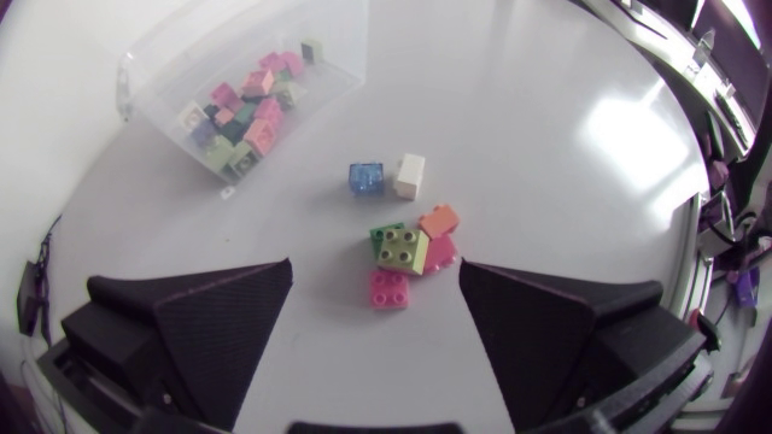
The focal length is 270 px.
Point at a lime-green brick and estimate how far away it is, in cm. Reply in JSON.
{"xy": [405, 241], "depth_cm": 20.4}
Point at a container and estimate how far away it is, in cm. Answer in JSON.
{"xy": [280, 48], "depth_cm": 21.3}
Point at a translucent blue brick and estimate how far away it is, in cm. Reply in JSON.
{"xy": [366, 174], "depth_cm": 25.6}
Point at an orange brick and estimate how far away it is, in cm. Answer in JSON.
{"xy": [438, 223], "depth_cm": 22.7}
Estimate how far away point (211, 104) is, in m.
0.199
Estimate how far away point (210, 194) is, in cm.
29.6
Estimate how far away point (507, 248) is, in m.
0.241
